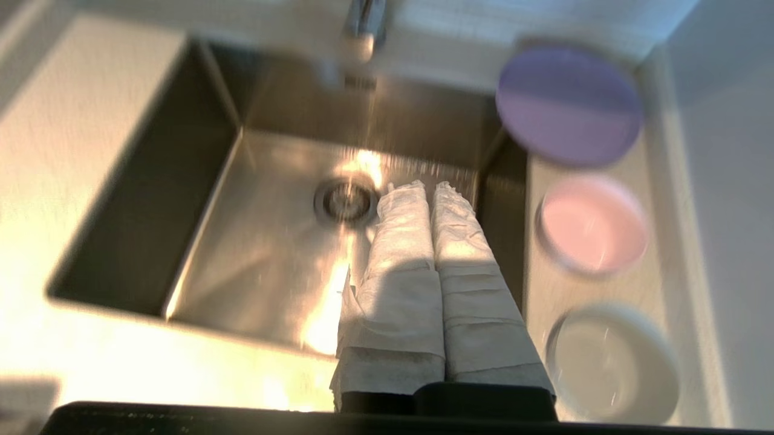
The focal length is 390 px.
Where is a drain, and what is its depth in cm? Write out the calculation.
Pixel: (345, 195)
Edges: (345, 178), (345, 225)
Size in the image = 225 - 178 = 47 px
Actual size ≈ 9.2 cm
Distance = focal length * actual size / size in the image = 390 * 9.2 / 47 = 76.3 cm
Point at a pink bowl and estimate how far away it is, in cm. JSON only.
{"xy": [592, 221], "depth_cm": 48.2}
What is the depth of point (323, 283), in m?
0.66
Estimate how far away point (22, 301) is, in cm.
39.1
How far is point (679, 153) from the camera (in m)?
0.50
